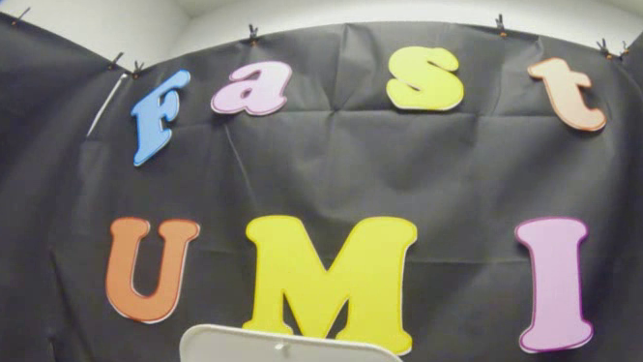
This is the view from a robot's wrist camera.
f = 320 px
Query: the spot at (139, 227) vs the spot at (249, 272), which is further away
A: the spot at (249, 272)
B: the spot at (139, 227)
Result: B
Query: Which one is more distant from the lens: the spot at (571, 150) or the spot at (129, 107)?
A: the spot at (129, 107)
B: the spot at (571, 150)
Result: A
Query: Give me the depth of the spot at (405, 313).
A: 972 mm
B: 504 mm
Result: B
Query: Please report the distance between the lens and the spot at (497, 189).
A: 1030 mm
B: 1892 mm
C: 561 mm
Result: C
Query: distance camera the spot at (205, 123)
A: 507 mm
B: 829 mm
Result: B
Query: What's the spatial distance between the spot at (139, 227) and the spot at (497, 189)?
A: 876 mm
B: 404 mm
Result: A
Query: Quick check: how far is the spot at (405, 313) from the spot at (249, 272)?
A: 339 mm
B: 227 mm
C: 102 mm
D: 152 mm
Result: A
